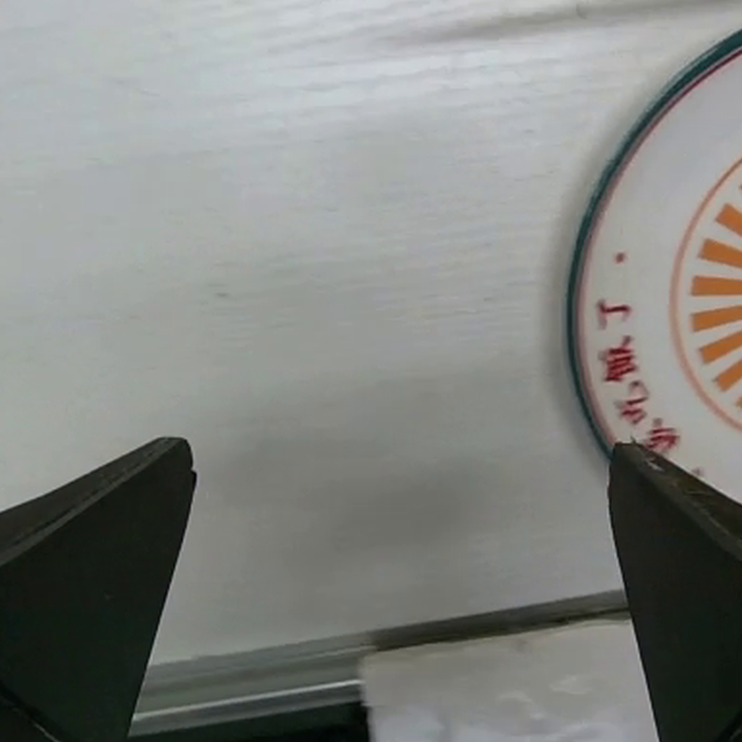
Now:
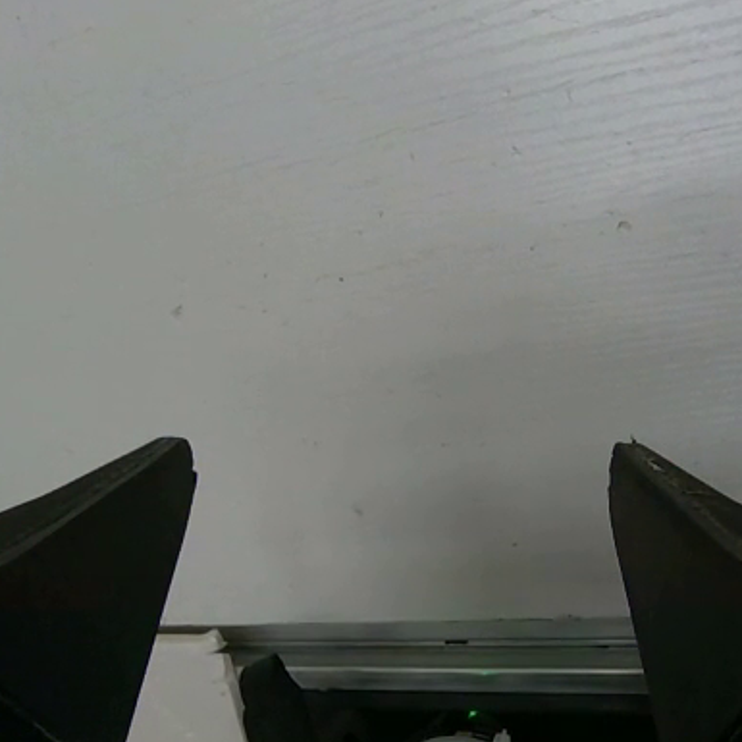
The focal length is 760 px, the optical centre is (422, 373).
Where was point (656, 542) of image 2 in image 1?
on the gripper
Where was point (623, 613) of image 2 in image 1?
[254, 646]
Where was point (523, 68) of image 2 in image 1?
[109, 139]
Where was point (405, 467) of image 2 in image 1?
hidden
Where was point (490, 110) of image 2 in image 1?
[79, 179]
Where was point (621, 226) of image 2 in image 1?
[220, 298]
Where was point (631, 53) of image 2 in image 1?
[216, 134]
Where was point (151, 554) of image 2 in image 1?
on the gripper
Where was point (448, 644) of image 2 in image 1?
hidden
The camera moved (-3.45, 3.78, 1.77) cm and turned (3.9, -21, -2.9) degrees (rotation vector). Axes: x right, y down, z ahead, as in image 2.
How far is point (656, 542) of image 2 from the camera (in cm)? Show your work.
Same point in image 1: it moves with the camera, so can't triangulate
Estimated depth: about 11.8 cm
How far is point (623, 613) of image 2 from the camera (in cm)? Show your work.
Same point in image 1: (254, 646)
Lens distortion: small
Without the rotation = (254, 646) rotated by (-3.9, 21, 2.9) degrees = (520, 699)
Parallax in x = 520 - 623 = -103 px
Pixels from centre = 520 - 422 = 98 px
Depth = (focal length * move right - pixels from centre * move ahead) / parallax = (760 * (-3.45) - 98 * 1.77) / (-103) = (-2622 - 173.46) / (-103) = -2795.46 / (-103) = 27.1 cm
